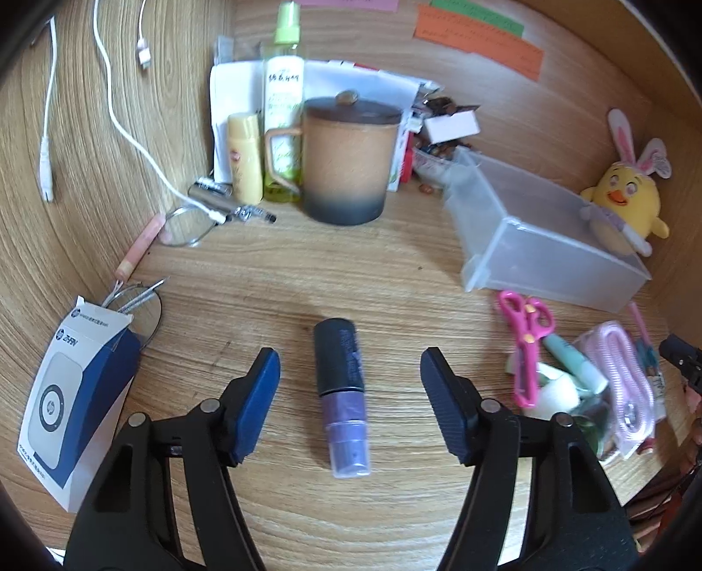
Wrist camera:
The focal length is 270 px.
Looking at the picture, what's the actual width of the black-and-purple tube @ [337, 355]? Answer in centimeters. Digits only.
2.2
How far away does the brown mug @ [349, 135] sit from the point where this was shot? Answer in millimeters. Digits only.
191
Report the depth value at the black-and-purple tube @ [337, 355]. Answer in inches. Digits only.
5.5
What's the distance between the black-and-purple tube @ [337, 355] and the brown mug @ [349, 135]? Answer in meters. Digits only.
0.164
